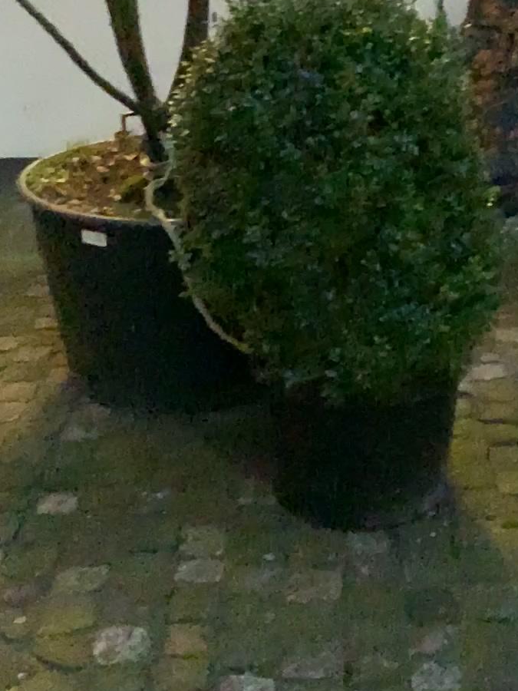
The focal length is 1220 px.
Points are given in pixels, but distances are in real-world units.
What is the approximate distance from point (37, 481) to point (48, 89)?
2.29m

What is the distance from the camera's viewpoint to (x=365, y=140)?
1997 mm

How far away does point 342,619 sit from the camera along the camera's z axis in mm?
2130

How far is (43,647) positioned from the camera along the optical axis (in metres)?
2.10

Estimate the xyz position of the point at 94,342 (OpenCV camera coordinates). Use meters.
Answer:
(-0.37, -0.01, 2.81)

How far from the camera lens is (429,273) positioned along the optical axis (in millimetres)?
2125

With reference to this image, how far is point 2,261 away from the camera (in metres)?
3.83

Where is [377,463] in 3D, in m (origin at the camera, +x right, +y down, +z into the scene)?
(0.22, 0.22, 2.33)

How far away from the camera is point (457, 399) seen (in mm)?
2873

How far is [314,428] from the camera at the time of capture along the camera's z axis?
7.58 feet

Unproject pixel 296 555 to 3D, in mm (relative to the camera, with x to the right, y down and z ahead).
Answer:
(71, 382, 2296)

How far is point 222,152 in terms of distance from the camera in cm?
210

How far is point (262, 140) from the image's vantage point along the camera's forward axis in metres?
2.02
